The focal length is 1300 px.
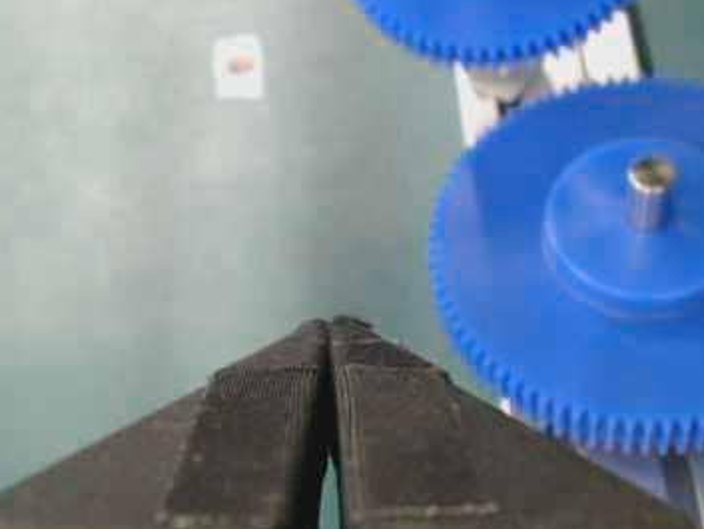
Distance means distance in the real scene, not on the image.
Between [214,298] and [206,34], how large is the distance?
0.383 ft

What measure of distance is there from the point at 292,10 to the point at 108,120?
3.15 inches

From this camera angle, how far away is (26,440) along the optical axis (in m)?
0.398

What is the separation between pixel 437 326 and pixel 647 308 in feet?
0.283

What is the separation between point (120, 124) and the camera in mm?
465

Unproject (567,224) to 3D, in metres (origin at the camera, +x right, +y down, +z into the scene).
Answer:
(0.057, -0.011, 0.345)

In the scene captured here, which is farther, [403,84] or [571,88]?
[403,84]

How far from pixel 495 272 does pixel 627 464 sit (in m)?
0.062

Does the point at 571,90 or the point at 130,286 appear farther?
the point at 130,286

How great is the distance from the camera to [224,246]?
430 millimetres

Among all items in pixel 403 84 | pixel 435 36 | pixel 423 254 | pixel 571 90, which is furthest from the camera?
pixel 403 84

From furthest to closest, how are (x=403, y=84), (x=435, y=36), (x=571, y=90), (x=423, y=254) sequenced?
1. (x=403, y=84)
2. (x=423, y=254)
3. (x=571, y=90)
4. (x=435, y=36)

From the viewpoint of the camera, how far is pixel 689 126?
1.212 ft

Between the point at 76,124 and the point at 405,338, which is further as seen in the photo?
the point at 76,124

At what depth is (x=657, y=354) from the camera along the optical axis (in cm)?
33.1

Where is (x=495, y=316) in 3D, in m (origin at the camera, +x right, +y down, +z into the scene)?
(0.038, 0.014, 0.343)

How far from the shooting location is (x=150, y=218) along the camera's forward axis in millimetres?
440

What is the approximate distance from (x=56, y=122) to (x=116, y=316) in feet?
0.294

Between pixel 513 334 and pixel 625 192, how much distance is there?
4.9 cm

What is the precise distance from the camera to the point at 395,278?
414 millimetres

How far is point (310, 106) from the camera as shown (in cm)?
45.9

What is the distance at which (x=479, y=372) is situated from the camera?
34.2cm

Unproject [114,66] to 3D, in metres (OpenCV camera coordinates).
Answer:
(-0.087, -0.073, 0.482)
